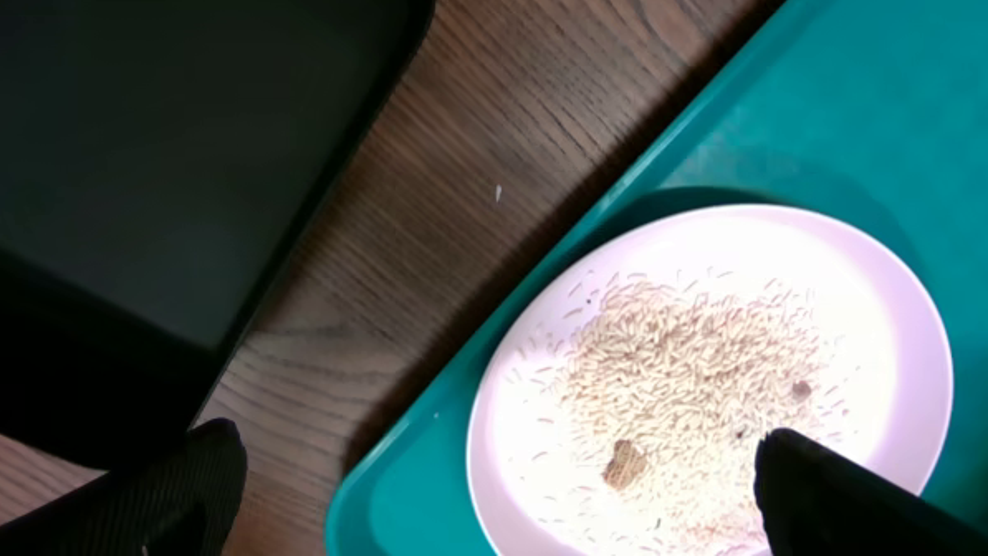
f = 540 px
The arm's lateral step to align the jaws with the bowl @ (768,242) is 3.7 inches right.
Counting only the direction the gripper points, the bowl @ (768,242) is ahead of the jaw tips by 4.0 inches.
